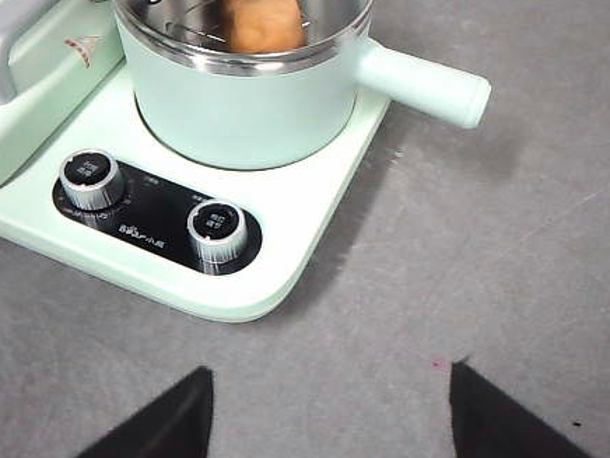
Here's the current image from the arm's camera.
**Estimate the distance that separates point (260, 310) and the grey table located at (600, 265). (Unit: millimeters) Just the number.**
248

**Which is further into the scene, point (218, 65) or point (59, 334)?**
point (59, 334)

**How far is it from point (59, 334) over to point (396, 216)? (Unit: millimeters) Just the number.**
240

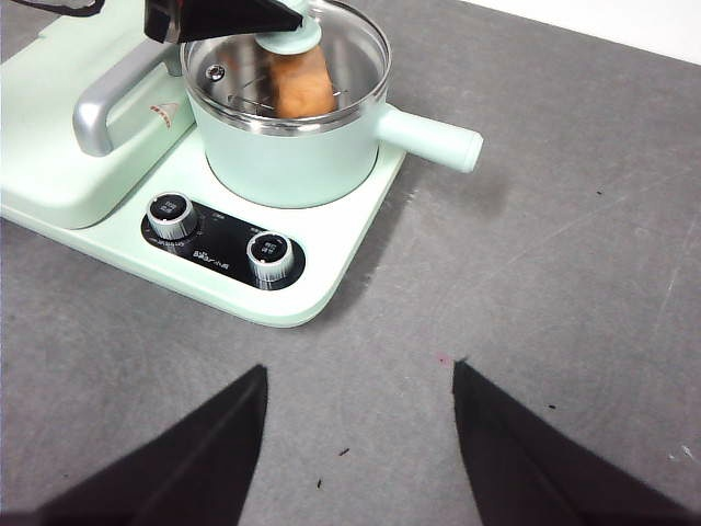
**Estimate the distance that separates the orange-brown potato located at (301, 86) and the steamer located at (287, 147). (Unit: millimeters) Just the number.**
57

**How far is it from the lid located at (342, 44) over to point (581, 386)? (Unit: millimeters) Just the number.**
334

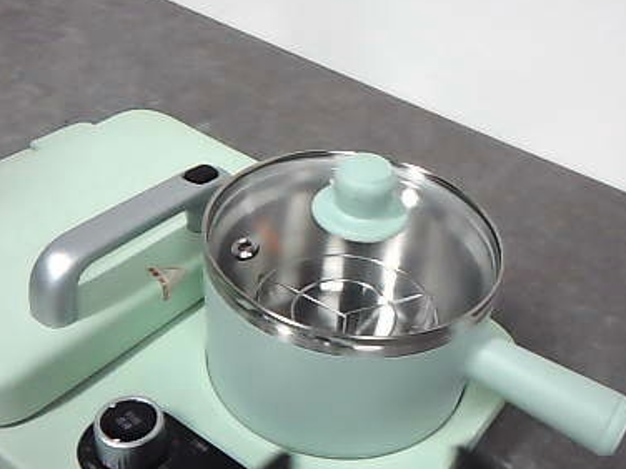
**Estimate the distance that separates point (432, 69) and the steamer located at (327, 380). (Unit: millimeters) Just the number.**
534

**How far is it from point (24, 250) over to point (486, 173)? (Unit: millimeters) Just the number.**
443

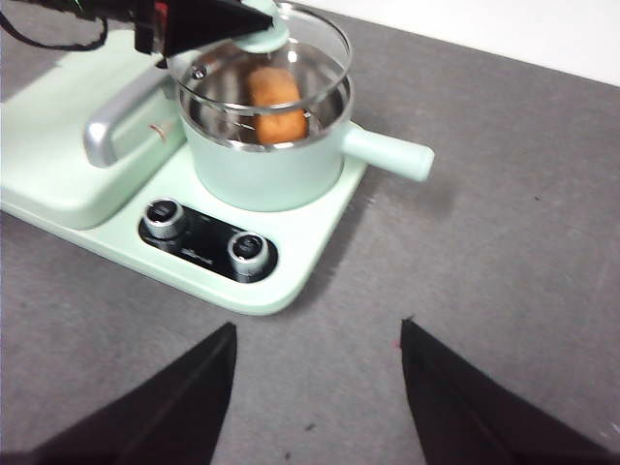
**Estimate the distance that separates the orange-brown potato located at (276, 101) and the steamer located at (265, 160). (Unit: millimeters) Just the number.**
62

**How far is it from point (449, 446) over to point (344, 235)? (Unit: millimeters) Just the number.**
384

